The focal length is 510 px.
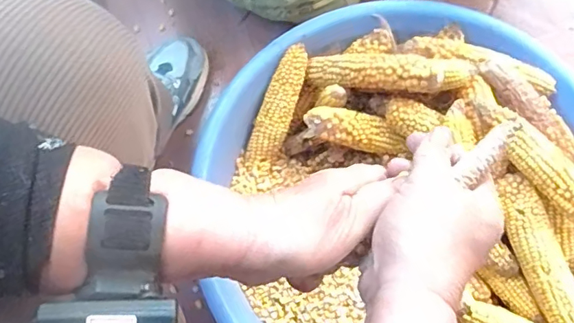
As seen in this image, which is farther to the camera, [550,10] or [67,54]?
[550,10]

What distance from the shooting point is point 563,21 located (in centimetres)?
80.0

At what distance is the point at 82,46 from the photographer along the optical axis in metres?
0.35

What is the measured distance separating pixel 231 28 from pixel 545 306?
589mm

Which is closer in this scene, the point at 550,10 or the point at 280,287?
the point at 280,287

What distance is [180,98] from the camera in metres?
0.71

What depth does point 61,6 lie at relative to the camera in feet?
1.09

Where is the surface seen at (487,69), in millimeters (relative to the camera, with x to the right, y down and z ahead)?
(222, -101, 562)

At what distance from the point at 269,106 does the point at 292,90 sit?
0.03 metres

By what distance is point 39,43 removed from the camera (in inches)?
13.27

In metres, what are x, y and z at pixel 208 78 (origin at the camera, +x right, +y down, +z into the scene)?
(-0.122, -0.129, 0.791)

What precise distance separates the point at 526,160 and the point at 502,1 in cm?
40.0

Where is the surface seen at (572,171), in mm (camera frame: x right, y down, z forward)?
(276, 10, 491)

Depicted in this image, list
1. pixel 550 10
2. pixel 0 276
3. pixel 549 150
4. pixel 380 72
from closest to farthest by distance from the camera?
1. pixel 0 276
2. pixel 549 150
3. pixel 380 72
4. pixel 550 10

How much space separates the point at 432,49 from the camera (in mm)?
583

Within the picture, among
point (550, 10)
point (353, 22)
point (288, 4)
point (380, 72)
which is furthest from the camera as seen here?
point (550, 10)

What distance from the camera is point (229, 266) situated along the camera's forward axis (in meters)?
0.27

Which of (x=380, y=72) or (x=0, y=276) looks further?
(x=380, y=72)

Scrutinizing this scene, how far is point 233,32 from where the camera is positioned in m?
0.82

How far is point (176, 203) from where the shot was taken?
0.27 m

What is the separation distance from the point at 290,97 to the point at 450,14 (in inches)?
8.74

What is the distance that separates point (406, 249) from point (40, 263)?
0.602 feet

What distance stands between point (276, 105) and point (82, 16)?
305mm
